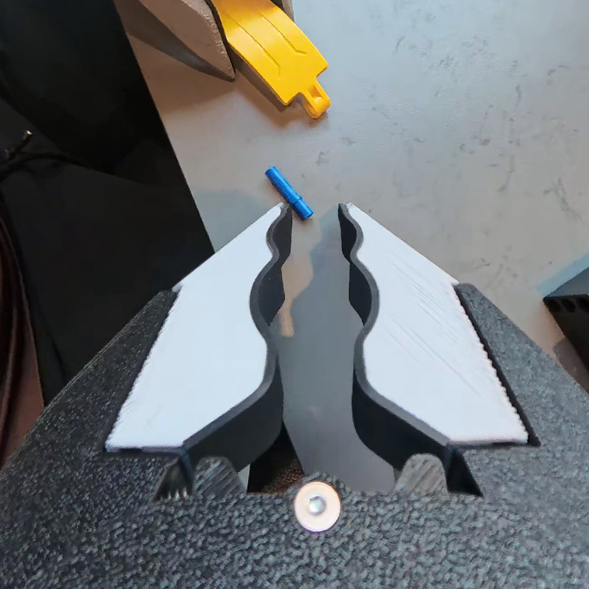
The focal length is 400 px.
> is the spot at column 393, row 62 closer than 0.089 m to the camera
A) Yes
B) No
B
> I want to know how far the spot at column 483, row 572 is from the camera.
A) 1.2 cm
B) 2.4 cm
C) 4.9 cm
C
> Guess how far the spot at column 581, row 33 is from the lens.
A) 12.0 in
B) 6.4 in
B
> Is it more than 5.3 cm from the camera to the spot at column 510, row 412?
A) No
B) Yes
B
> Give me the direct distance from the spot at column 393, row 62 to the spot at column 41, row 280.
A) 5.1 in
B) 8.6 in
B
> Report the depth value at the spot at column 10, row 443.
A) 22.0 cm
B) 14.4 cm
A
